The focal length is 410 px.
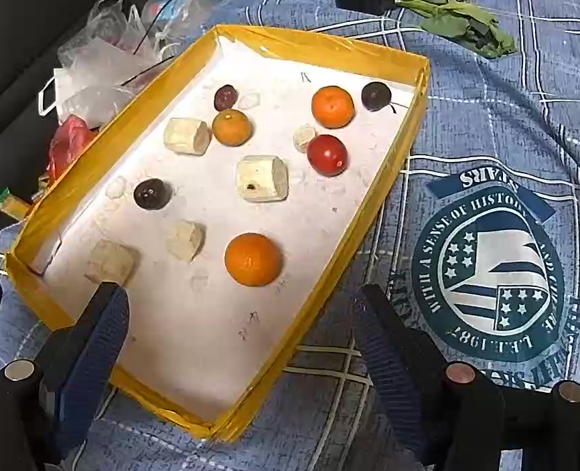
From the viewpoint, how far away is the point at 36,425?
0.212 feet

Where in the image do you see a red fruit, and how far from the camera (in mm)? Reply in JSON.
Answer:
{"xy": [326, 154], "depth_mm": 290}

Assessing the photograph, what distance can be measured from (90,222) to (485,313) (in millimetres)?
310

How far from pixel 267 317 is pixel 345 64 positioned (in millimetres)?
235

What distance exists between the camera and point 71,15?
83.5 centimetres

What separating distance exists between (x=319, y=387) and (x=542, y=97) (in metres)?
0.298

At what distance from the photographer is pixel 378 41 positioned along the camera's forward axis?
0.347 meters

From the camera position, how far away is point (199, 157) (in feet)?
1.123

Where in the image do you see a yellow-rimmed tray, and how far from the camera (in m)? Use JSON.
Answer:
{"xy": [398, 152], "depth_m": 0.277}

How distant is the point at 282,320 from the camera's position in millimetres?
256

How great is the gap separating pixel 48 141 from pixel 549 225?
38.45 inches

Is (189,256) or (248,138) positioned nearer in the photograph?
(189,256)

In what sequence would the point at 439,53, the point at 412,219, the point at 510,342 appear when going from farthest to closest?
the point at 439,53
the point at 412,219
the point at 510,342

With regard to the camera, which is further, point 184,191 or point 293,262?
point 184,191

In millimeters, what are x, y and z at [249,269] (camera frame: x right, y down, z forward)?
(-25, 21, 252)

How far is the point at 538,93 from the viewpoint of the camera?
30.7 cm

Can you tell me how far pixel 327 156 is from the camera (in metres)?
0.291

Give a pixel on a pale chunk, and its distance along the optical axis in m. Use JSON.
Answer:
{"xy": [111, 262], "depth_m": 0.273}

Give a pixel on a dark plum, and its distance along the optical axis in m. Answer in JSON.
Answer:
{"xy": [153, 194], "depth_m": 0.309}

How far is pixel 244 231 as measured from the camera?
0.296 meters

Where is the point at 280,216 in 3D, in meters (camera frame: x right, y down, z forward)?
(-0.007, -0.014, 0.298)
